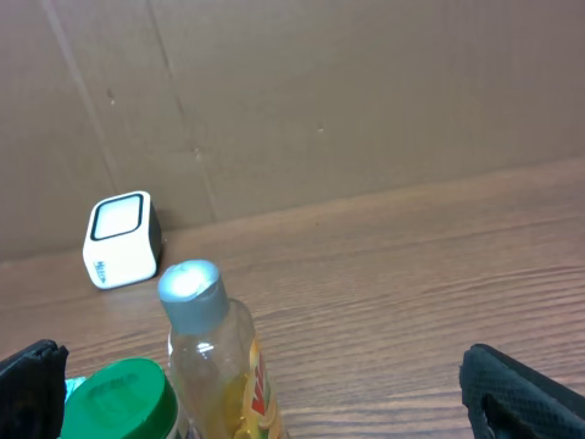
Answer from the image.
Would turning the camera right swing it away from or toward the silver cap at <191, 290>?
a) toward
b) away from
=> b)
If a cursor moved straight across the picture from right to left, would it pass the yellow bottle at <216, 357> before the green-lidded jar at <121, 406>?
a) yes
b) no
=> a)
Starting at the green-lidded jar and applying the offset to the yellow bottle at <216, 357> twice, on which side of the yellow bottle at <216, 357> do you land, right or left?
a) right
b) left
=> a)
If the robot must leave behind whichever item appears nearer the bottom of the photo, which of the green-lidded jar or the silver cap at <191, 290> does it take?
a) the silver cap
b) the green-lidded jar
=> a)
